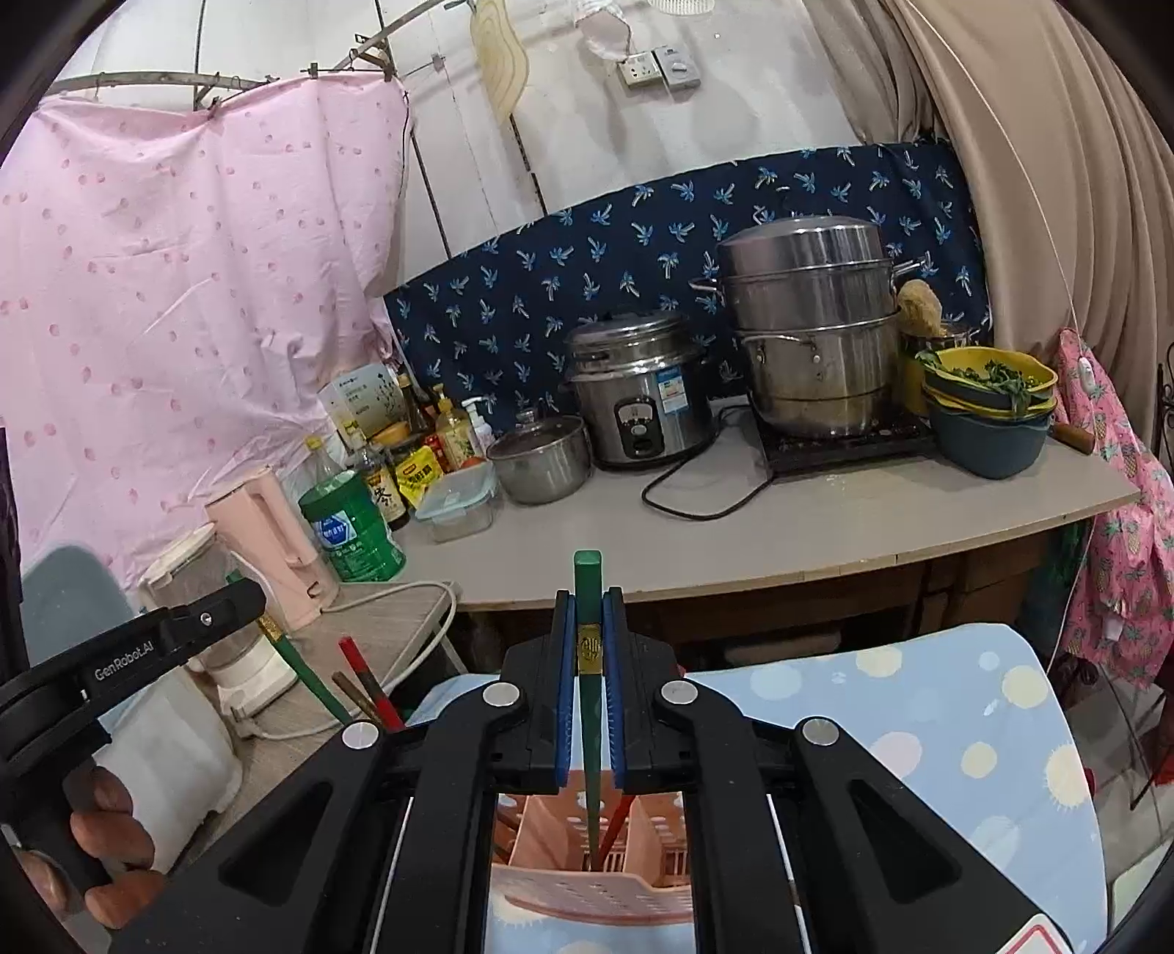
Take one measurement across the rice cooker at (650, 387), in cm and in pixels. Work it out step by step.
Physical span ≈ 22.4 cm
Edges: (577, 400), (702, 379)
Span in the image = sqrt((702 - 577)^2 + (400 - 379)^2) = 127 px
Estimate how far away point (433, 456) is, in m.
0.934
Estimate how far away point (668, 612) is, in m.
0.637
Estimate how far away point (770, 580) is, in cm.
47.8
